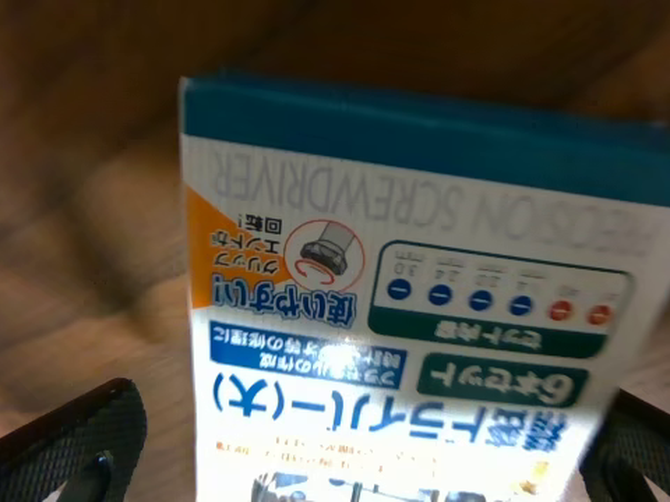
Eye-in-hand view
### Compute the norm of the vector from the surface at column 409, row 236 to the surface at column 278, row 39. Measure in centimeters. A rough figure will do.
Approx. 4 cm.

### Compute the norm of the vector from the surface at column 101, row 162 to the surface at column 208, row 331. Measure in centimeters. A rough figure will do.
Approx. 4 cm.

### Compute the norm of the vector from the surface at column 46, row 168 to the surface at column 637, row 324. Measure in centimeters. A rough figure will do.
Approx. 11 cm.

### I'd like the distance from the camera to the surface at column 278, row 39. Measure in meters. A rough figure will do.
Approx. 0.08 m.

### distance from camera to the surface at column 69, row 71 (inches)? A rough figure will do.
Approx. 3 in.

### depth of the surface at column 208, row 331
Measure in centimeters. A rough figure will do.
Approx. 8 cm.

